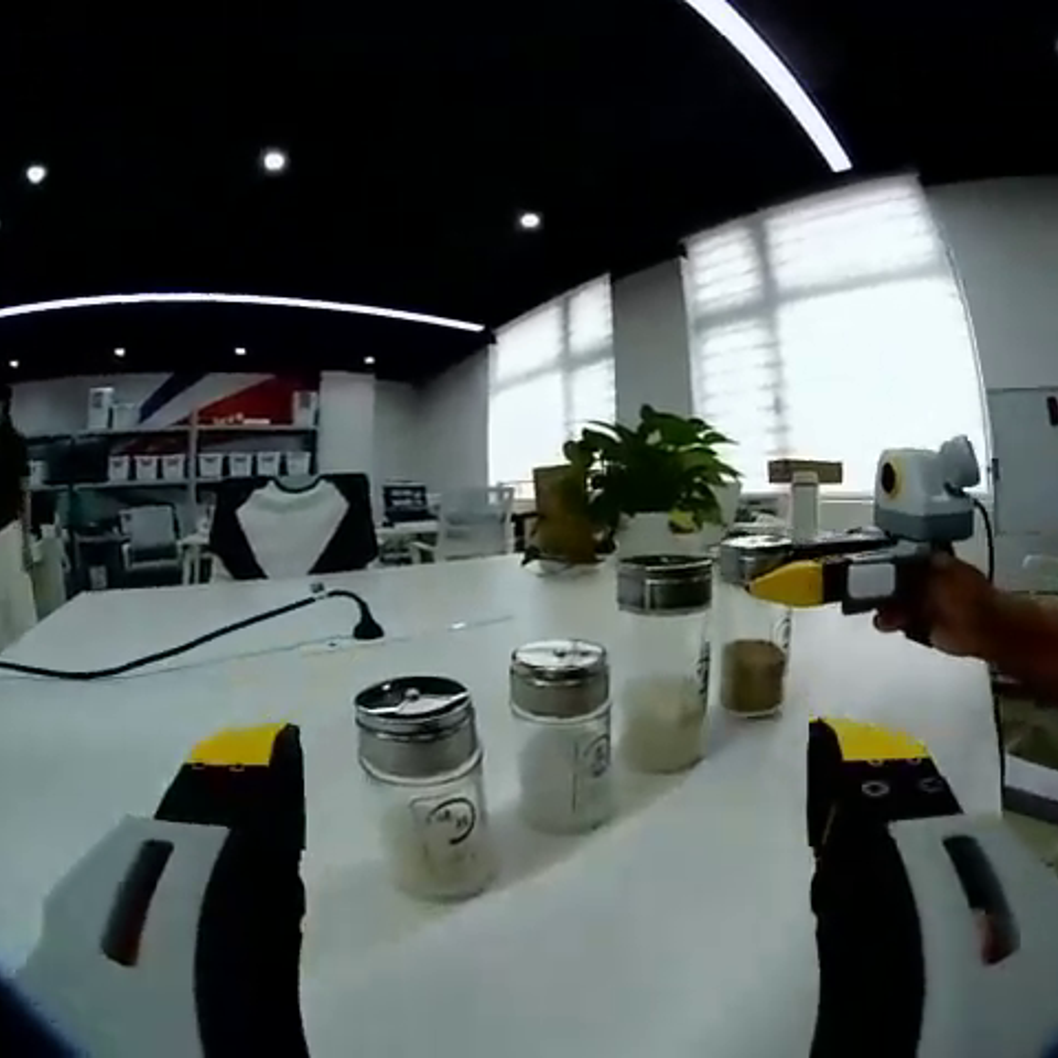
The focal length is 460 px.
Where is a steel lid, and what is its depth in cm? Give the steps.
Position in the image: (556, 673)
Edge pixels: (512, 678), (607, 678)
Size in the image = 607 − 512 = 95 px
Real size ≈ 4.0 cm
Distance from the camera = focal length × real size / size in the image = 460 × 4.0 / 95 = 19.4 cm
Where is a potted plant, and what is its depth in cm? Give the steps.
Position in the image: (649, 474)
Edge pixels: (586, 506), (722, 461)
Size in the image = √((722 − 586)² + (506 − 461)²) = 143 px
Real size ≈ 31.2 cm
Distance from the camera = focal length × real size / size in the image = 460 × 31.2 / 143 = 100.4 cm
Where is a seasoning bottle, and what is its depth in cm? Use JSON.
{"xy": [419, 748], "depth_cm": 13.3}
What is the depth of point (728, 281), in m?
2.417
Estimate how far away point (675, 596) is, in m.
0.235
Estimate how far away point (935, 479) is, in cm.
23.4
